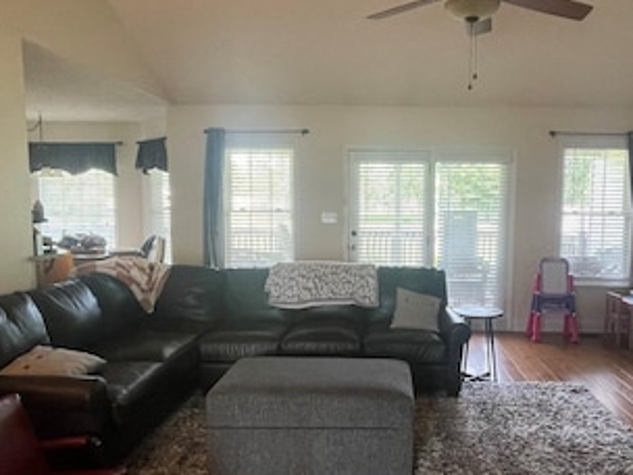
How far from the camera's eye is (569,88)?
548cm

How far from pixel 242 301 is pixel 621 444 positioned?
3.15 m

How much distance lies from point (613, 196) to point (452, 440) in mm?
4022

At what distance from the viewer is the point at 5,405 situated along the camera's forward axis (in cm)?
246

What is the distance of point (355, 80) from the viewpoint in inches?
225

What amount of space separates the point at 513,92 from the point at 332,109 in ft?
6.49

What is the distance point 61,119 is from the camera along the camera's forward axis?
8.34 meters

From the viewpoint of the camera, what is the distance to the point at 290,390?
2.80 m

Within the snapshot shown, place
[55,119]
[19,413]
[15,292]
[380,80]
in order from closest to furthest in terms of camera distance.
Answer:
[19,413] < [15,292] < [380,80] < [55,119]

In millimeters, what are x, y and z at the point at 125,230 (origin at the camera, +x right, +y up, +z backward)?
(-2707, 82, -8506)

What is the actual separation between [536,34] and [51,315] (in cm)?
443

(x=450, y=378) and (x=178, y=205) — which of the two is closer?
(x=450, y=378)

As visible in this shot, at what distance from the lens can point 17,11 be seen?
3923mm

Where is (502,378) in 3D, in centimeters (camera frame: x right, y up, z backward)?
(158, -118, -437)

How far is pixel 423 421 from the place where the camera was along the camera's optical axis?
11.4ft

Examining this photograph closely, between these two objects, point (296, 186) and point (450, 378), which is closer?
point (450, 378)

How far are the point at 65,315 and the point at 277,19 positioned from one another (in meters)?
2.95

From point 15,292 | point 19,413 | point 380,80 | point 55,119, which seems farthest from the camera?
point 55,119

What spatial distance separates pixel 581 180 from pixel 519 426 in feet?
11.6

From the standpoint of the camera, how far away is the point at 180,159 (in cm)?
650

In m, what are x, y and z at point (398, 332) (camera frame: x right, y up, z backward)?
(0.65, -0.73, -4.09)

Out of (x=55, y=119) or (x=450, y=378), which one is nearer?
(x=450, y=378)

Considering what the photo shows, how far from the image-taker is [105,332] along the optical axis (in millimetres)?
4142
